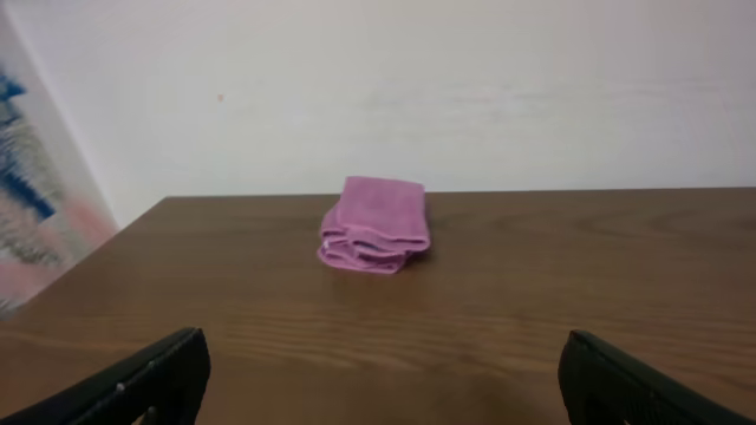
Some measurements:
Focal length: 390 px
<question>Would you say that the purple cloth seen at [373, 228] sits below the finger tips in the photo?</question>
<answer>no</answer>
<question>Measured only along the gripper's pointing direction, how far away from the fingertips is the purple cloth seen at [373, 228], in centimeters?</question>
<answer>32.0 cm</answer>
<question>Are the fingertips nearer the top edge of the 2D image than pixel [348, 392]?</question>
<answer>yes</answer>
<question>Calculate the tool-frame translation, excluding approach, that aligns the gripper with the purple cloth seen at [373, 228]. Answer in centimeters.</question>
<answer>left by 0.9 cm, down by 13.9 cm</answer>
